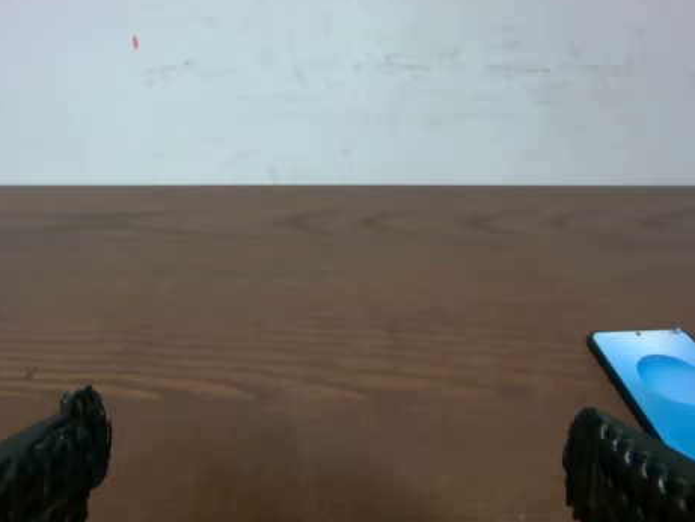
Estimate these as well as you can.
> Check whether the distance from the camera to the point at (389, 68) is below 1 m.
Yes.
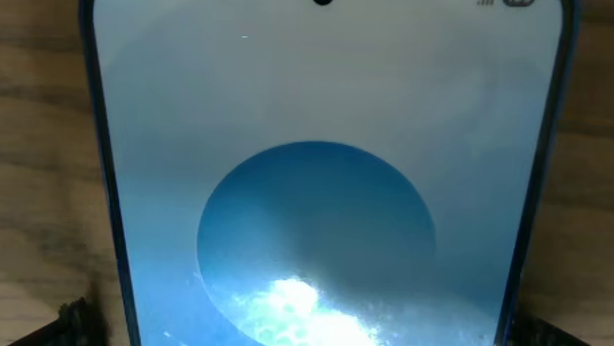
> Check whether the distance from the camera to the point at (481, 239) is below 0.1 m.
Yes.
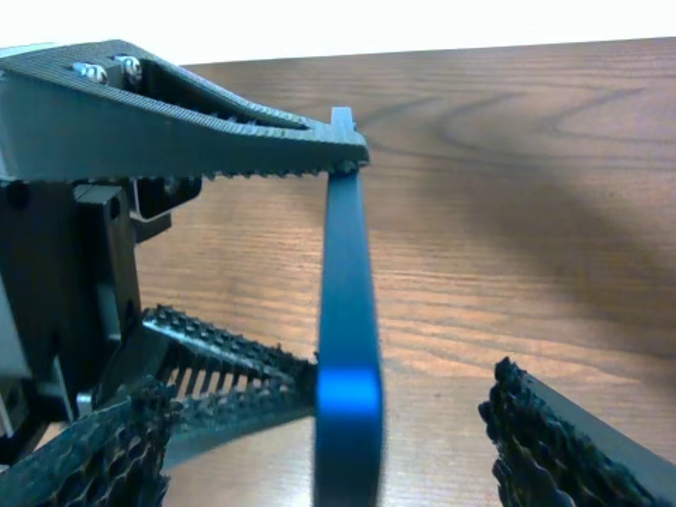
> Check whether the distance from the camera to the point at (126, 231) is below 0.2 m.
Yes.
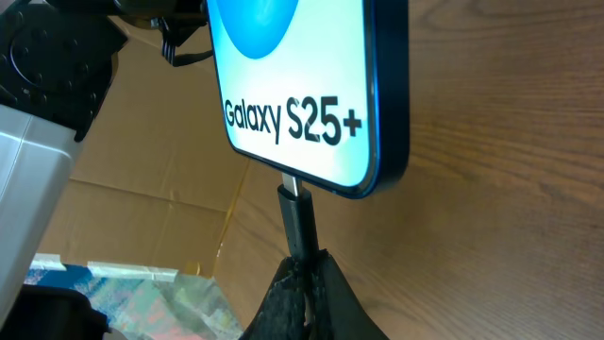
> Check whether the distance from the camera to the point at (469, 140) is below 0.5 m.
Yes.
